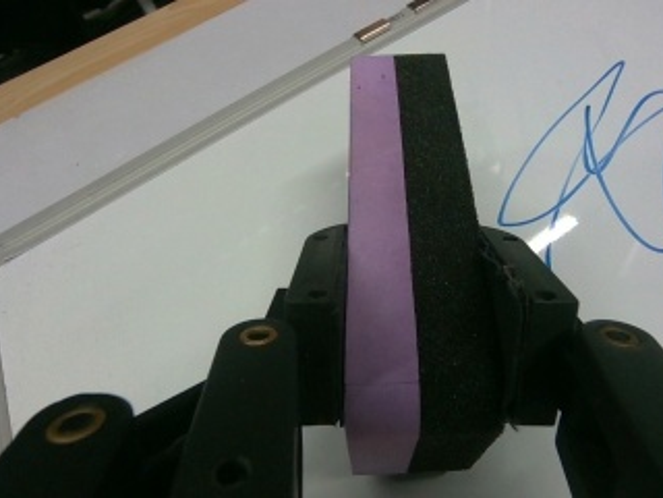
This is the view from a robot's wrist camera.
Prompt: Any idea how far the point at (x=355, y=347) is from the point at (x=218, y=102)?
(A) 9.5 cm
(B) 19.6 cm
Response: (B) 19.6 cm

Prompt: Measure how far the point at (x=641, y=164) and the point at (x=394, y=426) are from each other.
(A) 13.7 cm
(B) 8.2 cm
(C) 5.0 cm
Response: (A) 13.7 cm

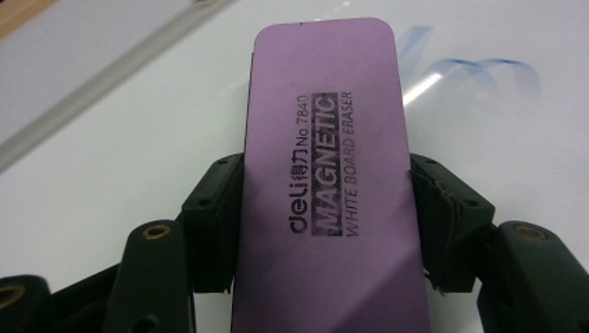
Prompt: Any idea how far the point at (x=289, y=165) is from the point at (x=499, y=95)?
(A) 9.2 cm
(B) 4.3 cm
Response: (A) 9.2 cm

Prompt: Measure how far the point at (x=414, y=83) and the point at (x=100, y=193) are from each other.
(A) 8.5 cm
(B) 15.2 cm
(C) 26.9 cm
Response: (B) 15.2 cm

